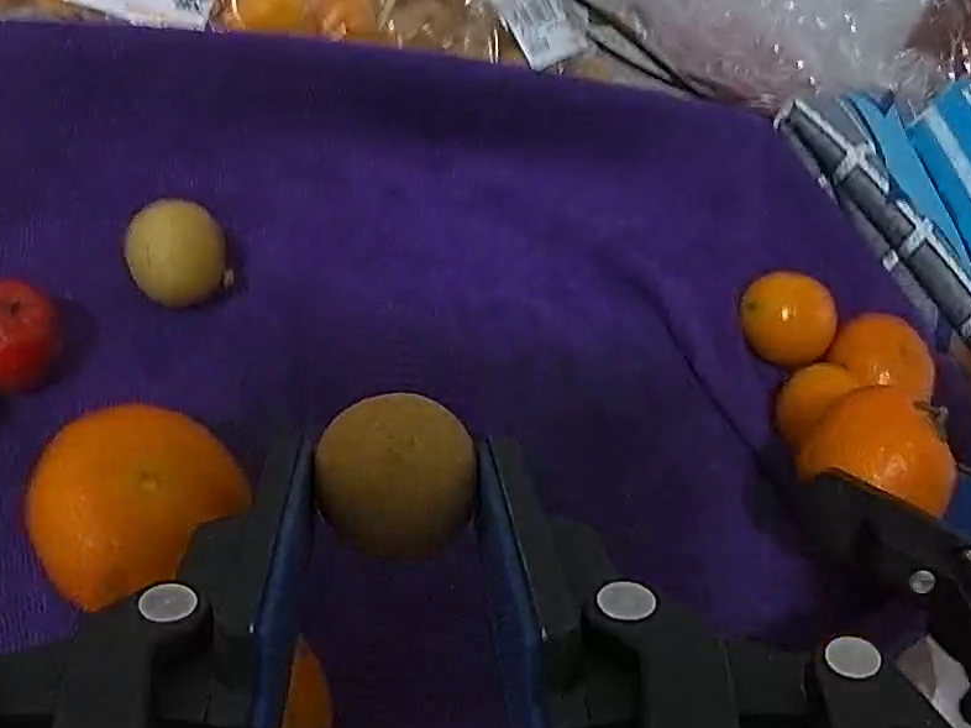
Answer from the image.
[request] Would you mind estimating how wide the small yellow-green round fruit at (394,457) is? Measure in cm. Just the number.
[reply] 2.4
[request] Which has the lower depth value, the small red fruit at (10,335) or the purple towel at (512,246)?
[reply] small red fruit
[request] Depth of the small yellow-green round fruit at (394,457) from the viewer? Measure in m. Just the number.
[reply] 0.108
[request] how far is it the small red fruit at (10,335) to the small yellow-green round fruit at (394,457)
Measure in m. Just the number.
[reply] 0.085
